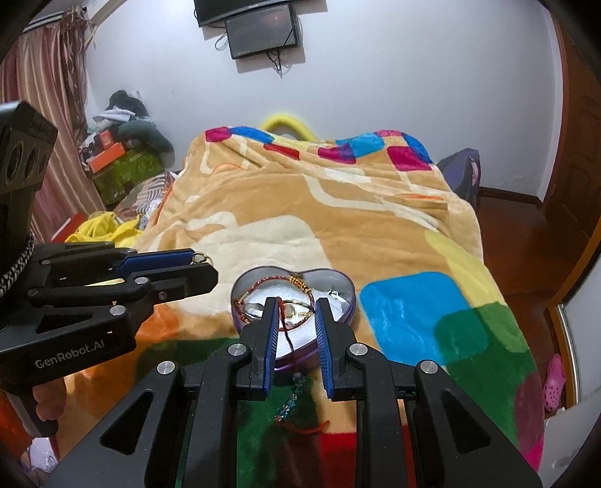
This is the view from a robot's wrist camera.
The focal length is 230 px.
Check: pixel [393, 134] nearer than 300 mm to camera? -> no
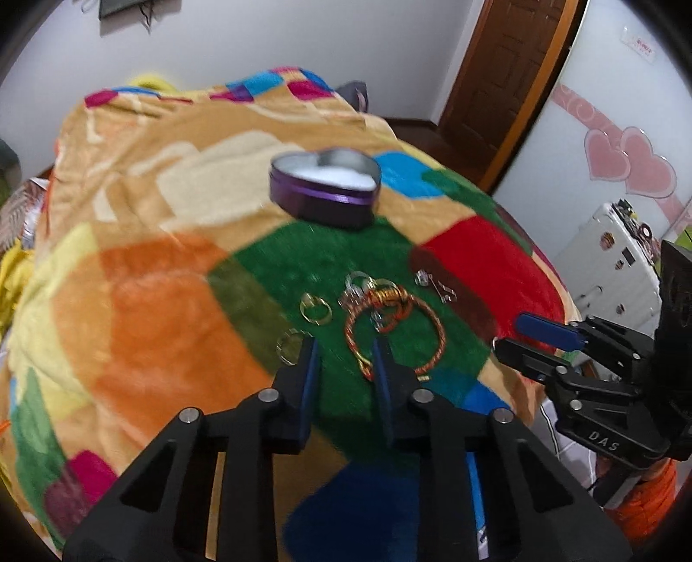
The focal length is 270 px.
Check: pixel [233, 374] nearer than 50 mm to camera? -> no
